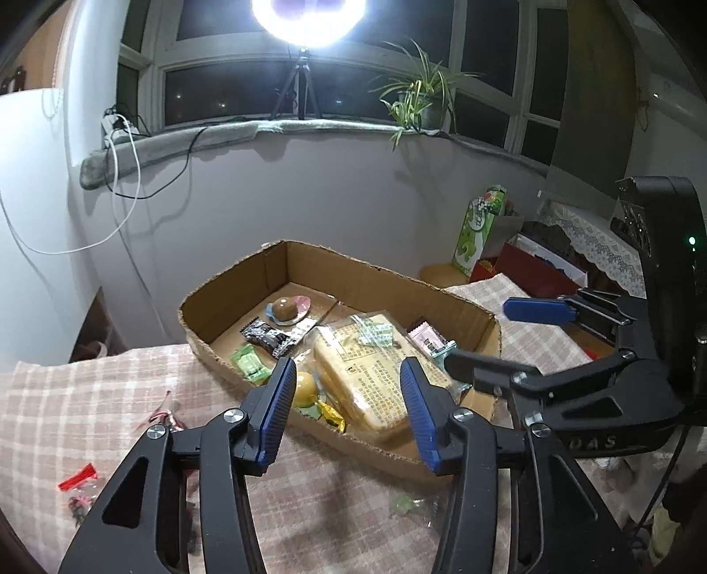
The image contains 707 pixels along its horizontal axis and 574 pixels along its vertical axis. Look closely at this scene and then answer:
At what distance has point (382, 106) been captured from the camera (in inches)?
45.80

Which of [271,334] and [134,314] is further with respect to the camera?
[134,314]

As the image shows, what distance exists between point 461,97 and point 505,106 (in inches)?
16.46

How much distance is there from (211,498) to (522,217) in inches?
39.43

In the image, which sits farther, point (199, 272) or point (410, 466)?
point (199, 272)

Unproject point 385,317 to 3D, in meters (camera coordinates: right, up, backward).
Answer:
(0.034, -0.022, -0.251)

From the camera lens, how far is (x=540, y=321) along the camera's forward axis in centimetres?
16.0

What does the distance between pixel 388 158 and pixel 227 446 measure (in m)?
0.669

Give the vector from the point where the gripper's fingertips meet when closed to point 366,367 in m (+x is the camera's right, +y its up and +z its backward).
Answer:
(0.013, -0.020, -0.067)

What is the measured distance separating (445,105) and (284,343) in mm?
643

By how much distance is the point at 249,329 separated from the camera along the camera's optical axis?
0.828ft

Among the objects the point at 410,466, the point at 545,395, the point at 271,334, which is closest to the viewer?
the point at 545,395

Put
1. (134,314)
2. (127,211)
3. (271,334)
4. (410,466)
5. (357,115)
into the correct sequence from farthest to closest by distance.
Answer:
(357,115) > (134,314) > (127,211) > (271,334) > (410,466)

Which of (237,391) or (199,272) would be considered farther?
(199,272)

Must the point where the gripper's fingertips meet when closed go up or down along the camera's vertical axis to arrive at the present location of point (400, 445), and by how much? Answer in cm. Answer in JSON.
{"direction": "down", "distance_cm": 8.2}

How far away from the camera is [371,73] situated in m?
1.030

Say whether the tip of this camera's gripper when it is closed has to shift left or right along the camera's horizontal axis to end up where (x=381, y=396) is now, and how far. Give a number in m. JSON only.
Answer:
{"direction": "right", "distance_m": 0.023}

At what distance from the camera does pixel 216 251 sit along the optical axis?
22.68 inches

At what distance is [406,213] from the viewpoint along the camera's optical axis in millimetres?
721

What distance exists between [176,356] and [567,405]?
0.301 m

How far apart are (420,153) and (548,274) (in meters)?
0.488

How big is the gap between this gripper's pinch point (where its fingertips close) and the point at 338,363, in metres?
0.075

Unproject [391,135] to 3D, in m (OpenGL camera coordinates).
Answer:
(0.101, 0.377, -0.567)

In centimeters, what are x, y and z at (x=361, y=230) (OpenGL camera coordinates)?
(3.2, 16.6, -69.8)

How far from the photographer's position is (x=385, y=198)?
66.7cm

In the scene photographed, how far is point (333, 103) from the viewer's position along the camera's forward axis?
3.574 feet

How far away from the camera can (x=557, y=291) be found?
61.3cm
